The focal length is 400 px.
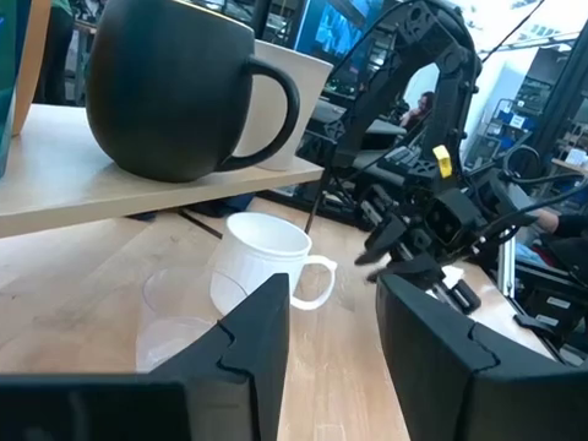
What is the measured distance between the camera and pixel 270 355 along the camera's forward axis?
72 mm

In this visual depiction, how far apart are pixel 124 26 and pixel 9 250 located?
299mm

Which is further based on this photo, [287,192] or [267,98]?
[287,192]

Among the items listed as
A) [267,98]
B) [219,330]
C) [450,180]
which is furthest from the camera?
[450,180]

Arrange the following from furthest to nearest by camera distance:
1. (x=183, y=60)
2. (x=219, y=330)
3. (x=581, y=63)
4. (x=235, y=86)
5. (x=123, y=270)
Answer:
(x=581, y=63)
(x=123, y=270)
(x=235, y=86)
(x=183, y=60)
(x=219, y=330)

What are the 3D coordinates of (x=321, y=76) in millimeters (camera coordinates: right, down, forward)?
(24, -127, 352)

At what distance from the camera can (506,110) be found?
425.5 cm

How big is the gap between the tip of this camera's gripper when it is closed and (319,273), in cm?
44.4

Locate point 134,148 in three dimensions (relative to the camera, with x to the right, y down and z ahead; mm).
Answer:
(-96, -43, 239)

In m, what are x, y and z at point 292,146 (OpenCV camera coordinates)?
(-0.002, -0.070, 0.380)

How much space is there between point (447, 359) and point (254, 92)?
11.79 inches

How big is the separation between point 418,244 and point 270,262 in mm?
182

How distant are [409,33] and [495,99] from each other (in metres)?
4.435

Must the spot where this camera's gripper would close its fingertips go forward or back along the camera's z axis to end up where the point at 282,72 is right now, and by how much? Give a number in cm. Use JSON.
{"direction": "forward", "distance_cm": 14.2}

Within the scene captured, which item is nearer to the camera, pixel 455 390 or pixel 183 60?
pixel 455 390

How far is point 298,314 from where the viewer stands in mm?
441

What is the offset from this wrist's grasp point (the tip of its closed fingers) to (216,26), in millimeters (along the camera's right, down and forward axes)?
(-55, -129, 114)

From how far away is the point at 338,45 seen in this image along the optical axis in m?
1.406

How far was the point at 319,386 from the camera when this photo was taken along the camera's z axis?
0.346 meters

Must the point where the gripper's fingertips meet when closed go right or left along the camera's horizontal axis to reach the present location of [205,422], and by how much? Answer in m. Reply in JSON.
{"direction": "left", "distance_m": 0.020}

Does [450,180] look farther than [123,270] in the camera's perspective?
Yes

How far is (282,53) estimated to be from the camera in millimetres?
327

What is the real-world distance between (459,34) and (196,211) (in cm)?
44.1

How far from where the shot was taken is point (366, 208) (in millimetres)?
494

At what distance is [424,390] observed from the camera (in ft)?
0.247

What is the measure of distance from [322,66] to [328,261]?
0.185 m

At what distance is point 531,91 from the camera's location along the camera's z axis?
13.413ft
